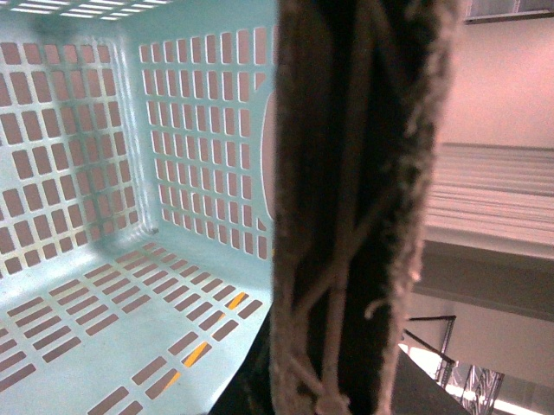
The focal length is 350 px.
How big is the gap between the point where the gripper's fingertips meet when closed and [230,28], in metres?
0.21

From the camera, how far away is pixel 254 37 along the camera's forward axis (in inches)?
9.37

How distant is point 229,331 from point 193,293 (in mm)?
55

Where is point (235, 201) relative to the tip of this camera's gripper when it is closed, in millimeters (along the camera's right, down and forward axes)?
(-44, -31, 200)

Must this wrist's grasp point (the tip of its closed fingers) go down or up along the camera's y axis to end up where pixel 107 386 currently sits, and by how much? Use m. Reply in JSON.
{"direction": "down", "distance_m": 0.092}

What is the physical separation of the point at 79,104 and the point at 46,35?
51 mm

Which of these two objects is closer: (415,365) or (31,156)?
(415,365)

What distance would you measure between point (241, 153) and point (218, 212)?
2.62 inches

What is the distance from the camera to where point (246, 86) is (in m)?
0.26

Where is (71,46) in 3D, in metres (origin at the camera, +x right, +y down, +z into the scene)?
(-0.158, -0.128, 0.264)

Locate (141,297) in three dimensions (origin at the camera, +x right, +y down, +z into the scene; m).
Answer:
(-0.115, 0.073, 0.292)

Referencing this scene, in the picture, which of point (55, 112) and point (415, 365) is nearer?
point (415, 365)

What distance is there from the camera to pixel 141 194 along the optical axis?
347 mm

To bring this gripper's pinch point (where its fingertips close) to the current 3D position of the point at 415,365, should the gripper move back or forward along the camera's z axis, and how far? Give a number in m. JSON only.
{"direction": "back", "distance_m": 0.041}

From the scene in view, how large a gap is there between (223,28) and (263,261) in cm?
18.7

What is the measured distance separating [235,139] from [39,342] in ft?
0.69

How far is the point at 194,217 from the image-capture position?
33.7cm

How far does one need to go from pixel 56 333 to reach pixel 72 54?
0.21 metres

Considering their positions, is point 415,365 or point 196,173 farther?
point 196,173

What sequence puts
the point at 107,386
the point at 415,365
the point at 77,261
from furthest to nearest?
the point at 77,261 → the point at 107,386 → the point at 415,365

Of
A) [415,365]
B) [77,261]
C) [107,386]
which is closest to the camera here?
[415,365]

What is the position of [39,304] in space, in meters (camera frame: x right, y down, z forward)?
(-0.195, 0.076, 0.281)

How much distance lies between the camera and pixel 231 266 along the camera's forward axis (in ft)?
1.05

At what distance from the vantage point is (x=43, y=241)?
288 millimetres

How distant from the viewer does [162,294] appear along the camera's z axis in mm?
297

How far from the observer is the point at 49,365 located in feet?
0.77

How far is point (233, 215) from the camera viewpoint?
310mm
